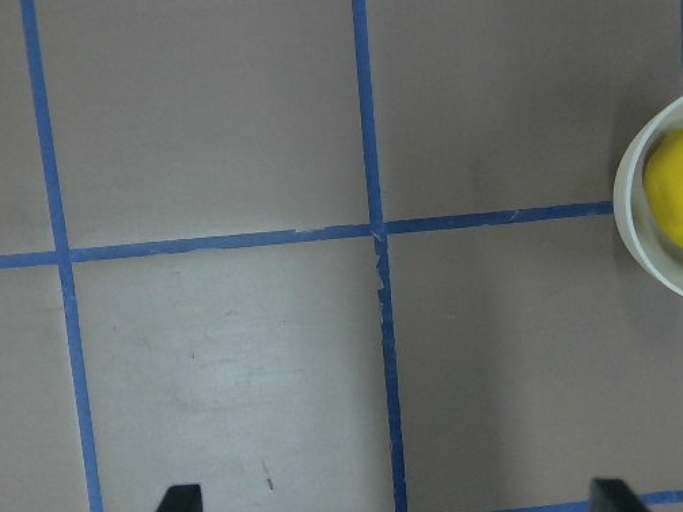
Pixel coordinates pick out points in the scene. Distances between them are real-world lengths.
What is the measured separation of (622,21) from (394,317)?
280 mm

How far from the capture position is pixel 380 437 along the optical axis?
0.50 metres

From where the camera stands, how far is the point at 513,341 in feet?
1.61

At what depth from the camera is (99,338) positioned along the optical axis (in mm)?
484

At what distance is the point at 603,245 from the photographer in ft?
1.60

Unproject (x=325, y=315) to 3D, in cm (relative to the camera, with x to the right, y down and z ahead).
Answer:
(-1.3, 4.6, 48.7)

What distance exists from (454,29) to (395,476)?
0.35 metres

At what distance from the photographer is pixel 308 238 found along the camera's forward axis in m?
0.48

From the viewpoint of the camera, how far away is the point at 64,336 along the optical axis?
0.48 m

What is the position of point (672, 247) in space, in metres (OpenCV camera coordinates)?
(0.252, -0.006, 0.478)

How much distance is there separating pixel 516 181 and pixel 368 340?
16.6 centimetres

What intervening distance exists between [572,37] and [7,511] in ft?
1.87

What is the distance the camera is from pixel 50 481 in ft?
1.62

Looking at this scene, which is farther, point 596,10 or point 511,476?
point 511,476

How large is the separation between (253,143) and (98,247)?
142 millimetres

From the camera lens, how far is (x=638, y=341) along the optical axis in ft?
1.62

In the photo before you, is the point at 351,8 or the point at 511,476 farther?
the point at 511,476

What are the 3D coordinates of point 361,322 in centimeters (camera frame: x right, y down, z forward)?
(1.6, 5.2, 48.8)

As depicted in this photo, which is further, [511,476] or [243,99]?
[511,476]

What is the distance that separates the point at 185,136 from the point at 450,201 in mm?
205

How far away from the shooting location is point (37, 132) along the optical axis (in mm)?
470
